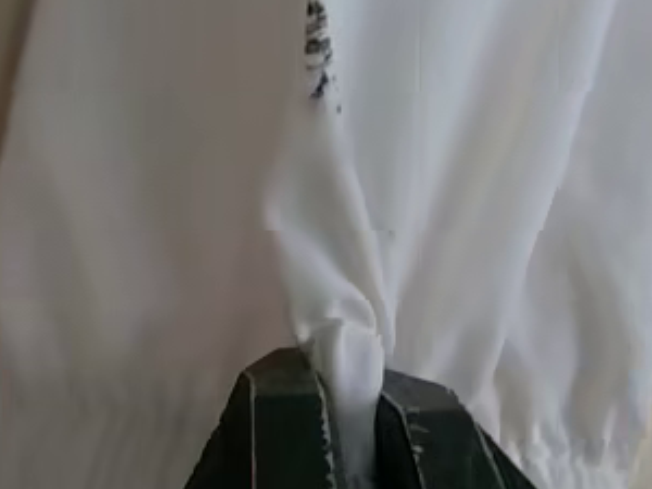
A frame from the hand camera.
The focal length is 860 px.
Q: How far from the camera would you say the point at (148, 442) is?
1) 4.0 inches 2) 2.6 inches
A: 1)
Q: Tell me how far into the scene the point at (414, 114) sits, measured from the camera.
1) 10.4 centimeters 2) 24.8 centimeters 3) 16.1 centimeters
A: 1)
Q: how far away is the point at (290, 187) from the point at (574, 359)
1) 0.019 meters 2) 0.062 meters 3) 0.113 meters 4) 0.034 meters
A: 2)
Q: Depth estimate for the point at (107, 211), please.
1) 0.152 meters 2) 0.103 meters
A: 2)
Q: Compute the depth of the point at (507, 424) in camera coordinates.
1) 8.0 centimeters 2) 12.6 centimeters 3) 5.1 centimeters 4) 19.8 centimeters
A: 2)
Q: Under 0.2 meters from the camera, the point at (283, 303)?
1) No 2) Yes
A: 2)
